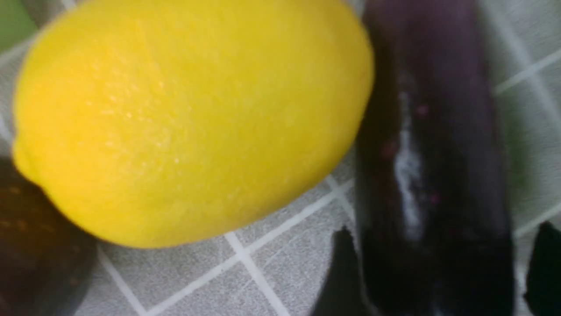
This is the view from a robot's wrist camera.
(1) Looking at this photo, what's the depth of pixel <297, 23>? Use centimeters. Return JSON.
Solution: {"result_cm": 8.2}
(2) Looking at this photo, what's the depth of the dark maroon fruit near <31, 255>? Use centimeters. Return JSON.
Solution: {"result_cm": 9.6}
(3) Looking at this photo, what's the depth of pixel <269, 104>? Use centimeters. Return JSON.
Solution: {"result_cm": 8.3}
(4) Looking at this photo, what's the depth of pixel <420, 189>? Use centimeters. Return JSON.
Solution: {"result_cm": 9.4}
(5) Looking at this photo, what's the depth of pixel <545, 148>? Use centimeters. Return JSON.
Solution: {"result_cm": 14.6}
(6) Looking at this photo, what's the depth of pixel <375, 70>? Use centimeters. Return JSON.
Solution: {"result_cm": 10.3}
